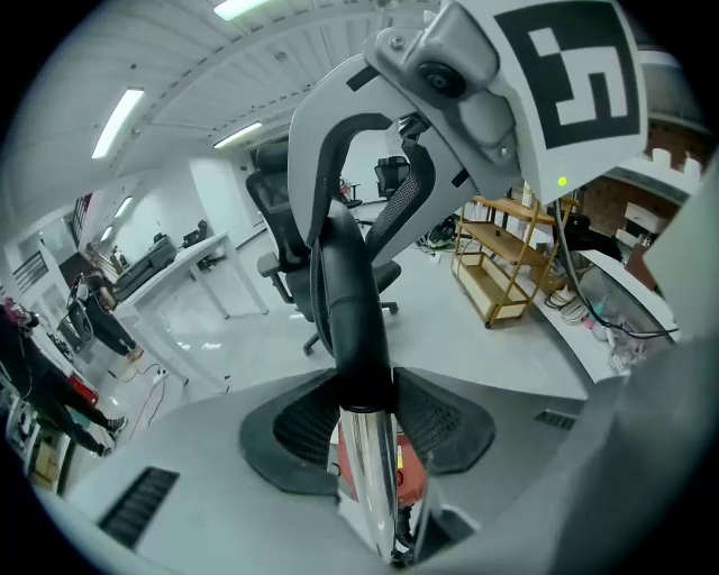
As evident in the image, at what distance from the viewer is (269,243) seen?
10.995 feet

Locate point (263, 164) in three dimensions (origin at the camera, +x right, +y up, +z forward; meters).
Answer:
(-0.516, 0.630, 0.687)

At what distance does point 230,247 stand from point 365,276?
1385 millimetres

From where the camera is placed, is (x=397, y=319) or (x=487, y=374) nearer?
(x=487, y=374)

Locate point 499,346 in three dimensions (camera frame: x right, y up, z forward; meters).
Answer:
(0.765, -0.336, 0.794)

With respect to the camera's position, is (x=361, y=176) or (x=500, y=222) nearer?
(x=500, y=222)

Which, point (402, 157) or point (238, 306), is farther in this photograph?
point (402, 157)

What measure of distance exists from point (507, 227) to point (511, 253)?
942mm

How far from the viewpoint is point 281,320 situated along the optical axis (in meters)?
1.277

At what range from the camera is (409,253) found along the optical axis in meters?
1.856

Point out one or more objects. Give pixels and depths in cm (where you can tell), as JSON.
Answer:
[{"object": "chrome tube", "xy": [365, 483]}, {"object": "black wand handle", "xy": [343, 280], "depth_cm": 9.9}]

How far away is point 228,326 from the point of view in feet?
4.294

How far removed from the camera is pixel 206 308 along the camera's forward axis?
1.638m

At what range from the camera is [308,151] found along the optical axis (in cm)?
7.1

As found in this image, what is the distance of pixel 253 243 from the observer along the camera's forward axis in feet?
12.246

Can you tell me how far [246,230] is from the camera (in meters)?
3.902

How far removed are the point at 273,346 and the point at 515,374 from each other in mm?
1459

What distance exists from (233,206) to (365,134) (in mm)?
3752
